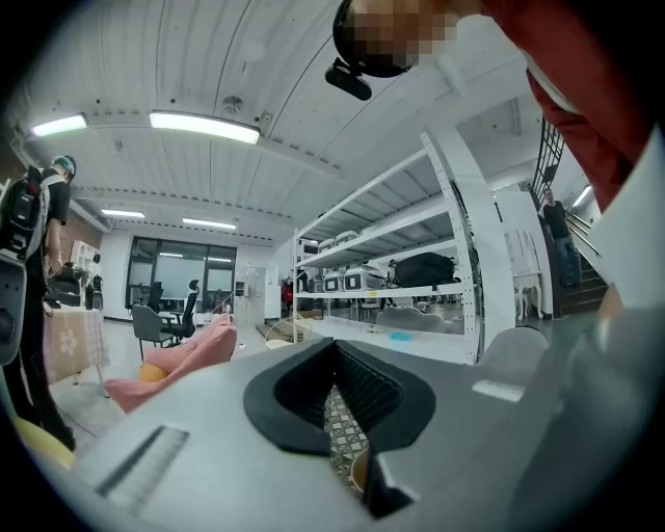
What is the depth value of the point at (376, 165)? 2.1 m.
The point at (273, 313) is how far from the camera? 4.5 m.
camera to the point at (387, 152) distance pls 1.8 m.
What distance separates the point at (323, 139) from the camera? 1.7 m.
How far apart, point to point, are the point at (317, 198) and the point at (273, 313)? 3.5 m.
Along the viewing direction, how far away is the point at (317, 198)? 3.0 m.
